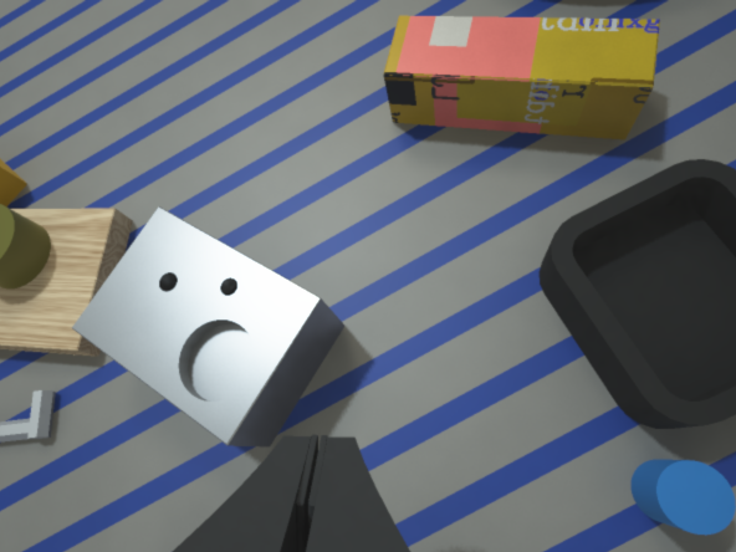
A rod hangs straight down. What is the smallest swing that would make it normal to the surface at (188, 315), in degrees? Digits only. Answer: 0
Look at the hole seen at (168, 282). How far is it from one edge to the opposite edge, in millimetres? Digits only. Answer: 8
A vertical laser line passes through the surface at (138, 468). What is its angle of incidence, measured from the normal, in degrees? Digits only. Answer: 0
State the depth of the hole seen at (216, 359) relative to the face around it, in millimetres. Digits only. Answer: 7
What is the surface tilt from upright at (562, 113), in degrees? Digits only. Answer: 0
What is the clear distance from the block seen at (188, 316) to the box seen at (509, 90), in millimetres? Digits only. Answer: 102
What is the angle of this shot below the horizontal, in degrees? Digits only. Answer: 68
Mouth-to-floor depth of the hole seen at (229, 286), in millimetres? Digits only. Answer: 9
